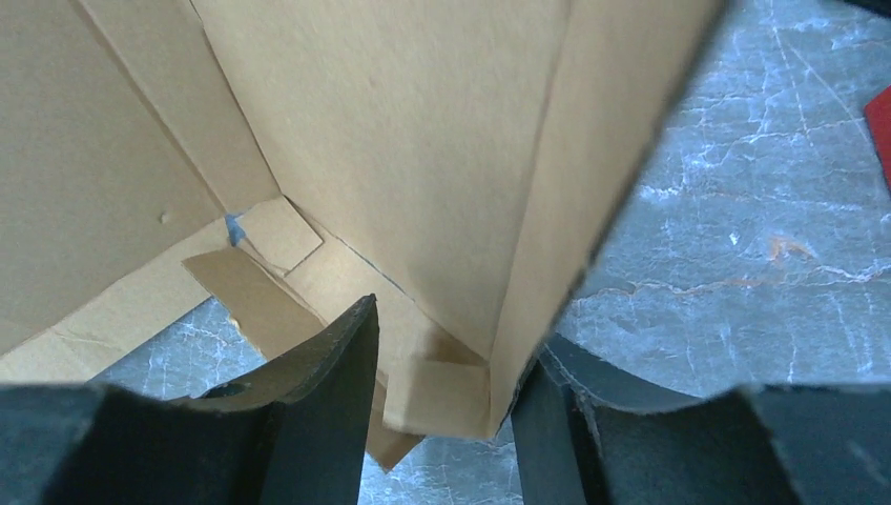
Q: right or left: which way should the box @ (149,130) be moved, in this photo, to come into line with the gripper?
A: right
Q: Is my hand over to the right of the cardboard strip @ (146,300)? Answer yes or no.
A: yes
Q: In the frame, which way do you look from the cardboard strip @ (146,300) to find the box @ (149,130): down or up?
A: up
